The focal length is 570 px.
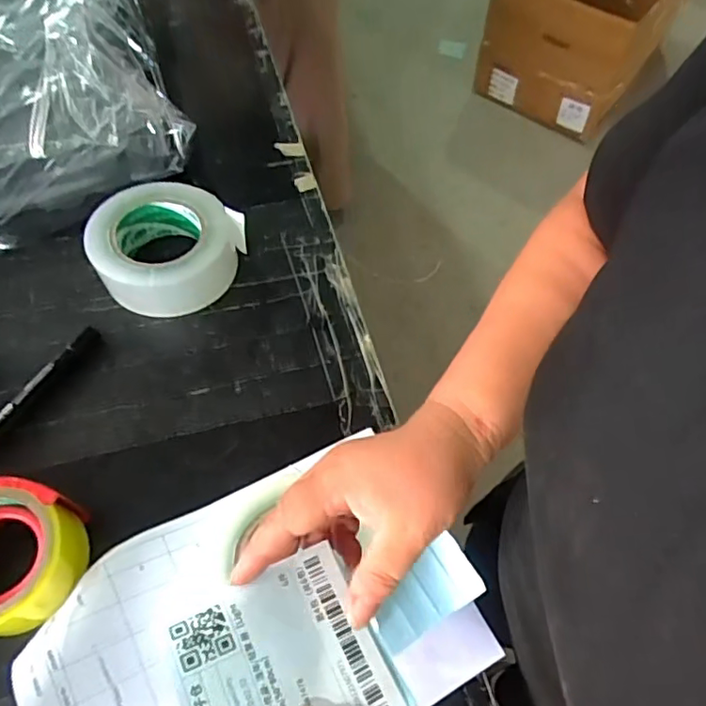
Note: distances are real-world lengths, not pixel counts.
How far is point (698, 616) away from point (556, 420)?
0.329 feet

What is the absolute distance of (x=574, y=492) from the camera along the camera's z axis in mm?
223

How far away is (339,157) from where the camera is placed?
1.775m

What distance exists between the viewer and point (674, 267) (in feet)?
0.686

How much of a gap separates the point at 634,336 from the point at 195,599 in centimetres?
35.9

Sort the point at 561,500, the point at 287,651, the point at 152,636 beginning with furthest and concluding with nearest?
the point at 152,636 > the point at 287,651 > the point at 561,500

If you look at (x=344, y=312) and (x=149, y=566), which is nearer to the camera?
(x=149, y=566)

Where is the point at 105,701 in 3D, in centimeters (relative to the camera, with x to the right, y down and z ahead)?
(-15.7, 22.5, 36.7)

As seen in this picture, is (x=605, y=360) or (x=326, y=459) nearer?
(x=605, y=360)

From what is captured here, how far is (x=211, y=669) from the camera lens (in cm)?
27.3

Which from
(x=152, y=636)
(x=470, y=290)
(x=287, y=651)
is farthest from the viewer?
(x=470, y=290)

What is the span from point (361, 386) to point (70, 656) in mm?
292

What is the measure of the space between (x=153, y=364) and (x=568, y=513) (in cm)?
41.3

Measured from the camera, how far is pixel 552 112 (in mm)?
2192

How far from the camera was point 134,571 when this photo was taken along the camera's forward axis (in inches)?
16.44

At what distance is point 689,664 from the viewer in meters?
0.165

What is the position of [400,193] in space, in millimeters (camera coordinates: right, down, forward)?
(167, -517, 1894)

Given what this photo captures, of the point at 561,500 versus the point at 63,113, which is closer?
the point at 561,500

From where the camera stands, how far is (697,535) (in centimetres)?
17.2

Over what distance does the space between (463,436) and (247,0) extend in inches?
32.69

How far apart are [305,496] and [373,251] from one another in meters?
1.756

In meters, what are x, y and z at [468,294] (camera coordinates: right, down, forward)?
(0.398, -0.192, 1.904)

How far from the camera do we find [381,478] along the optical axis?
0.963ft
